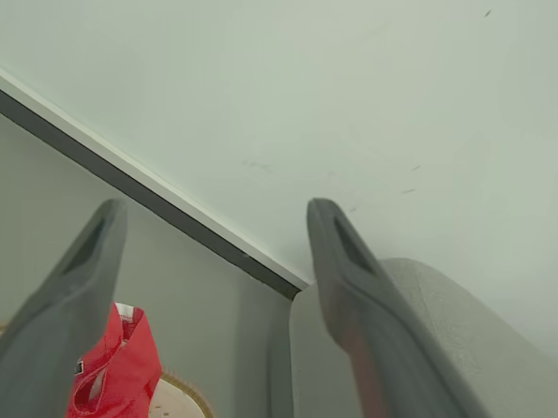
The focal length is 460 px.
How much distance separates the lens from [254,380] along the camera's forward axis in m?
0.788

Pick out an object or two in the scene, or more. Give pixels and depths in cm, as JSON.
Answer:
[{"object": "clothing", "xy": [110, 404], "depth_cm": 44.1}]

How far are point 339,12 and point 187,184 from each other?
1.166 feet

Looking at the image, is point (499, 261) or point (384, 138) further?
point (499, 261)

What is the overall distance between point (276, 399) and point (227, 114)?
1.465 feet

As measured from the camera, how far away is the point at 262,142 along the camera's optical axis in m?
0.717

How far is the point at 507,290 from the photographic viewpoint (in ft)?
3.263

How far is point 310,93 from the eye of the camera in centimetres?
67.0

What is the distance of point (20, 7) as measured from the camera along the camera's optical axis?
1.794 ft

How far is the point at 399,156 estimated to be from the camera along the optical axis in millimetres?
757

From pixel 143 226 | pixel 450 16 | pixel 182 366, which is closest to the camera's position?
pixel 450 16

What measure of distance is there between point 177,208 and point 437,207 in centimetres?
45.2

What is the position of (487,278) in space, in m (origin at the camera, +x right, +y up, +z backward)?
(0.411, -0.138, -0.964)

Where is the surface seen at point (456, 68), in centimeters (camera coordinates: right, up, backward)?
(24.6, 19.7, -66.4)

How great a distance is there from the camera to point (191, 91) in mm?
650

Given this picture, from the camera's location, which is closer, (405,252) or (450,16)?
(450,16)

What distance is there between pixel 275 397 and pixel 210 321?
16.3 centimetres

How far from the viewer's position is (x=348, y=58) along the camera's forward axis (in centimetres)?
64.0
